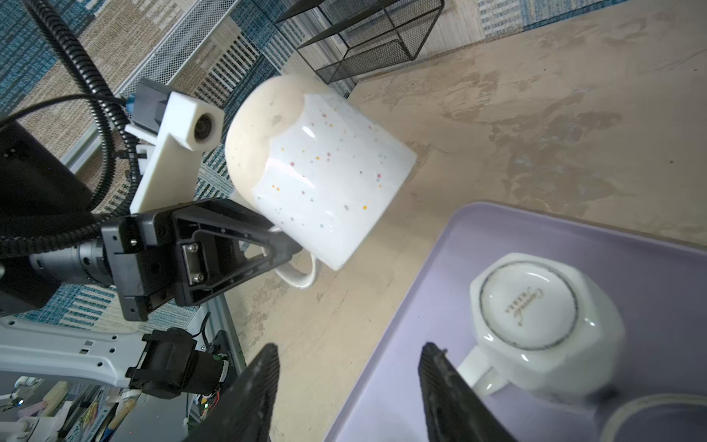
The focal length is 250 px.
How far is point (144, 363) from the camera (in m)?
0.388
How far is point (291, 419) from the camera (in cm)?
33.7
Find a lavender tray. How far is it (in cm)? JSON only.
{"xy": [489, 229], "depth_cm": 28.5}
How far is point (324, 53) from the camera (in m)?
0.757
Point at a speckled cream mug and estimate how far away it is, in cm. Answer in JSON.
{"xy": [320, 169], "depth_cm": 13.0}
